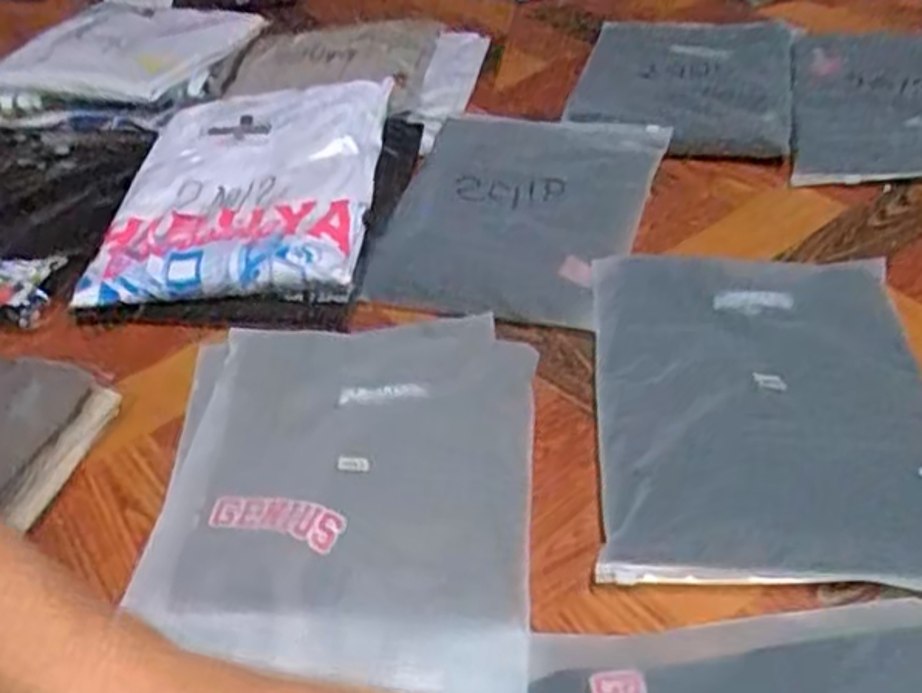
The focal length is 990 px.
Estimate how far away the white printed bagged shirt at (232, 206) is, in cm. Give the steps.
Endpoints: (71, 306), (390, 79)
Actual span ≈ 35.6 cm
Apparent span = √((390 − 71)² + (306 − 79)²) = 392 px
Distance = focal length × actual span ÷ apparent span = 990 × 35.6 ÷ 392 = 89.9 cm
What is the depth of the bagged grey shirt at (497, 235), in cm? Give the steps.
Endpoints: (361, 296), (669, 131)
Actual span ≈ 31.3 cm
Apparent span = √((669 − 361)² + (296 − 131)²) = 349 px
Distance = focal length × actual span ÷ apparent span = 990 × 31.3 ÷ 349 = 88.8 cm
